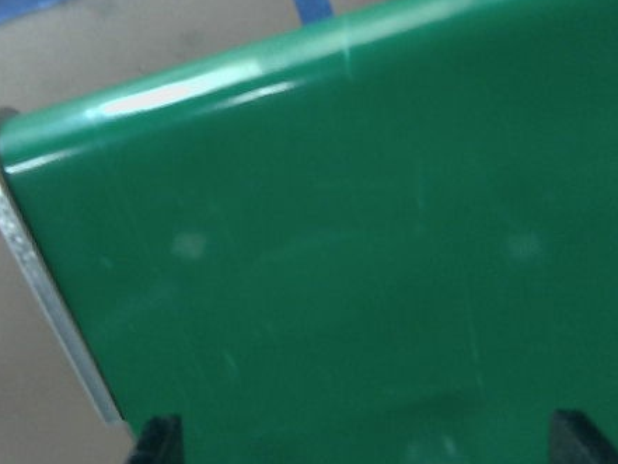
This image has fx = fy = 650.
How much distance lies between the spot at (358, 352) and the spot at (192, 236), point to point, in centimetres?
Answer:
They're about 5.0 centimetres apart.
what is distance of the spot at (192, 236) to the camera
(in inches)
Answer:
5.9 inches, roughly.
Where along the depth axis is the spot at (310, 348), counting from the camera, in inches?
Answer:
Looks like 6.3 inches.
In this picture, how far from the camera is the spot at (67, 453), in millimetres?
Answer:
It's about 268 millimetres away.
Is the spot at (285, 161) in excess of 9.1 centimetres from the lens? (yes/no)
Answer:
Yes.
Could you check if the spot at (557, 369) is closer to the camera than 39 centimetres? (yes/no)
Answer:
Yes.
